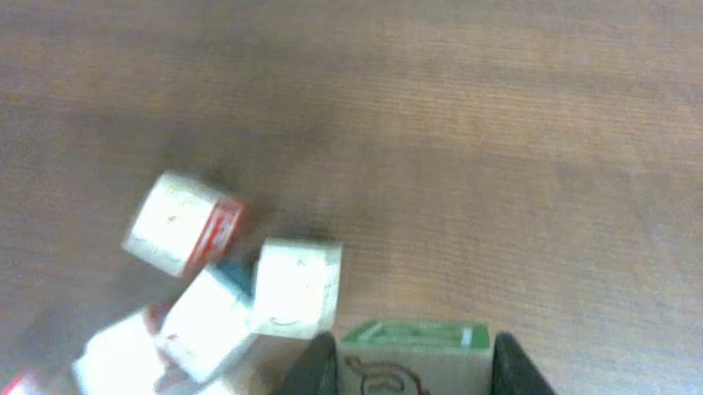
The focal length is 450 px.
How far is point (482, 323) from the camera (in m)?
0.213
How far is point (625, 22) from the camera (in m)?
0.220
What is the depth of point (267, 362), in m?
0.221
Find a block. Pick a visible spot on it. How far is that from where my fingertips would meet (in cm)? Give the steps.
Where the fingertips would meet: at (410, 358), depth ≈ 9.5 cm
Block: at (413, 365), depth ≈ 7.9 cm
Ahead = object depth - fingertip depth = 7.9 - 9.5 = -1.6 cm
Right of the fingertips ≈ 0.1 cm
Down from the fingertips ≈ -0.4 cm
Total distance = sqrt(ahead^2 + right^2 + down^2) = sqrt((-1.6)^2 + 0.1^2 + (-0.4)^2) = 1.7 cm
